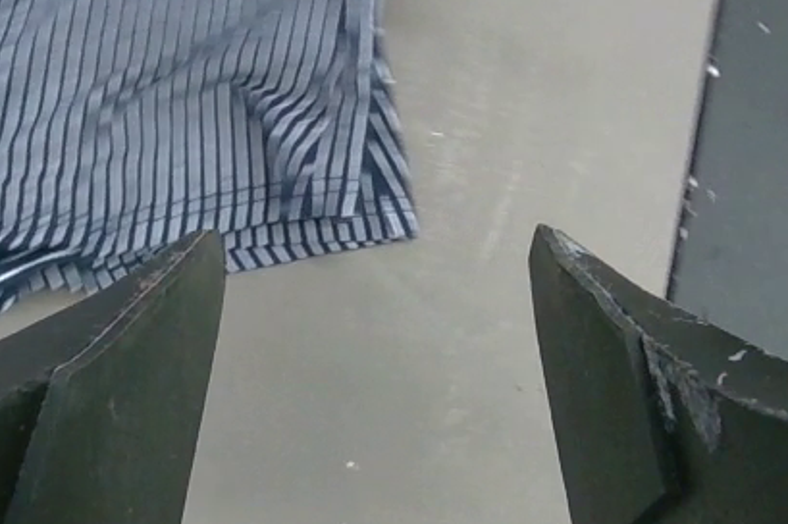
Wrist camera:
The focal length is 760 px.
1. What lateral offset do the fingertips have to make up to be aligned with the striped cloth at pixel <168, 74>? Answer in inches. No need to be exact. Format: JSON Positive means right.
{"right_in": -3}
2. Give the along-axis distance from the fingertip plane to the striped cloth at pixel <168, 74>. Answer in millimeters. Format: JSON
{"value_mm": 150}
